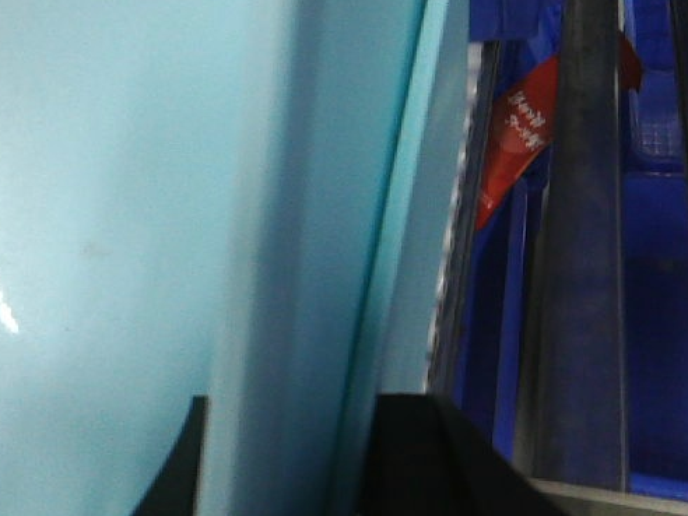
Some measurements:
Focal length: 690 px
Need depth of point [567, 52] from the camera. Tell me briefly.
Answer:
481 mm.
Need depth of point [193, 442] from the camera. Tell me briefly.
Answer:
93 mm.
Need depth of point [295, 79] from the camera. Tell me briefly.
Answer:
72 mm.
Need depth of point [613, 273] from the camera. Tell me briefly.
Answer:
357 mm.
